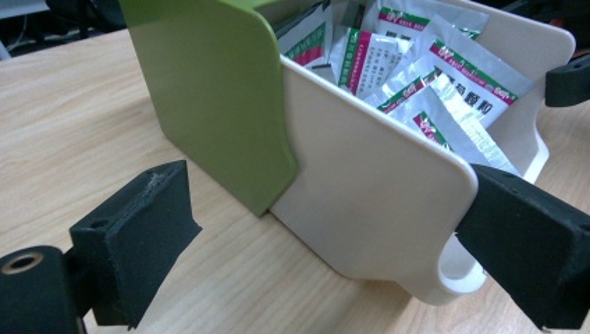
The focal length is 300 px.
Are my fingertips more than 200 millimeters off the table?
no
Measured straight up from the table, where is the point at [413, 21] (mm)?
101 millimeters
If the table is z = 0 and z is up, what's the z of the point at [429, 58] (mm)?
91 millimeters
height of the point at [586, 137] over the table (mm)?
0 millimeters
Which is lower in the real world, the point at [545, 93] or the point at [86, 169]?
the point at [86, 169]
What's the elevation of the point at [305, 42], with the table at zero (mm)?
97 millimeters
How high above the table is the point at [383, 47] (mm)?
90 millimeters
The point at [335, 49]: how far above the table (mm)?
85 millimeters
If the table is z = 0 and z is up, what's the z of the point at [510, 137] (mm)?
54 millimeters
